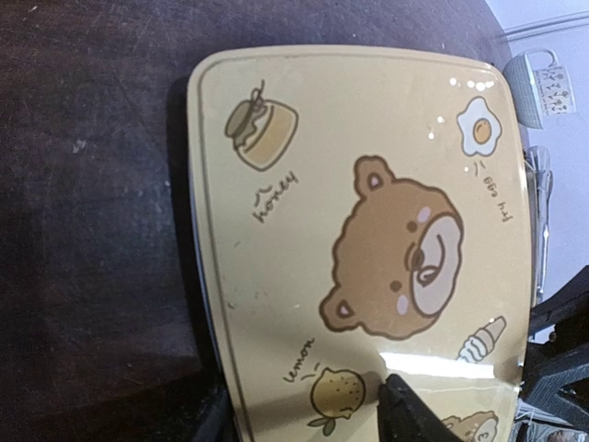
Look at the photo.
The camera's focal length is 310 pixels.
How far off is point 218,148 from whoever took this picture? approx. 7.9 centimeters
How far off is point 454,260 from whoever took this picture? approx. 9.2 centimeters
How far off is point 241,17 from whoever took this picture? approx. 10.0 centimeters
